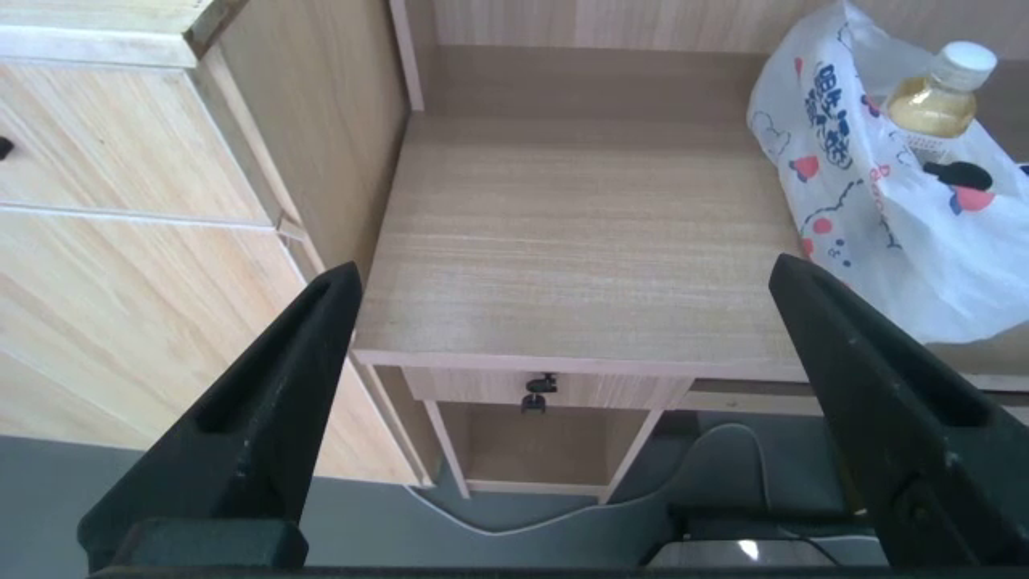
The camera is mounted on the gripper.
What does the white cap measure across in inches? My estimate is 1.4 inches.
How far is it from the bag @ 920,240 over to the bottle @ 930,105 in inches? Just about 4.7 inches.
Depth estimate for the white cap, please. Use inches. It's roughly 15.3 inches from the lens.
